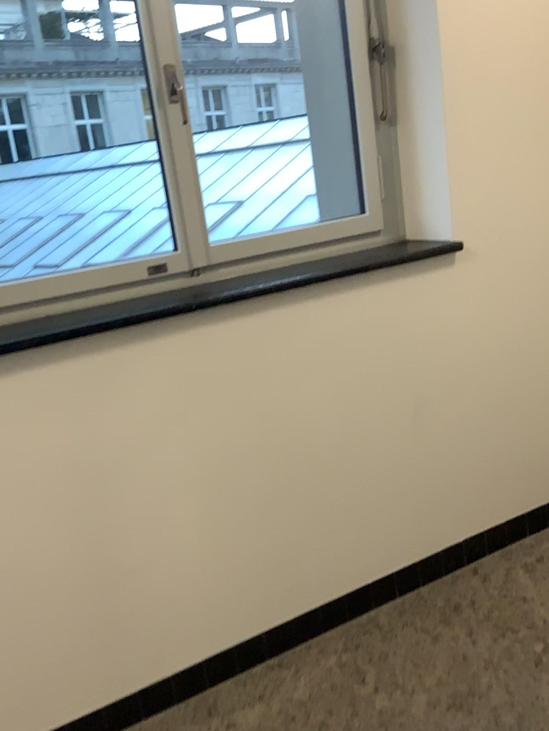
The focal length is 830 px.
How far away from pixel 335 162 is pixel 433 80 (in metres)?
0.40

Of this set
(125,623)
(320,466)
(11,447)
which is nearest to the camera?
(11,447)

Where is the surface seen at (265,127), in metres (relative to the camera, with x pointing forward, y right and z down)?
(4.62, -0.05, -1.33)

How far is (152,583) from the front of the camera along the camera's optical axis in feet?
7.35

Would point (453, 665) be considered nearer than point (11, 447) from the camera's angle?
No

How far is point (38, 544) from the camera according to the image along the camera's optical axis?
206 centimetres

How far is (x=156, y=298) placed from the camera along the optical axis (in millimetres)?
2202

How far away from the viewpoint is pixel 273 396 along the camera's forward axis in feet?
7.69

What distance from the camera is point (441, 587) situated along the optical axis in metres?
2.70

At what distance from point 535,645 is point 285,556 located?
750mm

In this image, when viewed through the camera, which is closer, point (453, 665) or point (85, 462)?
point (85, 462)

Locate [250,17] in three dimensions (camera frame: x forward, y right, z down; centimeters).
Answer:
(439, -13, -184)

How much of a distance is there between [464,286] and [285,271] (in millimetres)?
609

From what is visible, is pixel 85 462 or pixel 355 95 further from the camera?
pixel 355 95

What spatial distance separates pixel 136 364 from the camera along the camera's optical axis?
212 centimetres

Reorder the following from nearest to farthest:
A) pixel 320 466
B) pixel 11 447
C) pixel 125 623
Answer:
pixel 11 447, pixel 125 623, pixel 320 466

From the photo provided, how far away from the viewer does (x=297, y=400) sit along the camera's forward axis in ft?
7.82

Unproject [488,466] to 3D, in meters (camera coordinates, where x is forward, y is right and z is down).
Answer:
(2.83, 0.73, 0.35)

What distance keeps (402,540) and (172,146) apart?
141 centimetres

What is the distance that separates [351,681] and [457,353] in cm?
105

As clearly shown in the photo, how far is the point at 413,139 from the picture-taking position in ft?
8.42

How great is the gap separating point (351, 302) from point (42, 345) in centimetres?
90

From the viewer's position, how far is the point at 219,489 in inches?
90.7
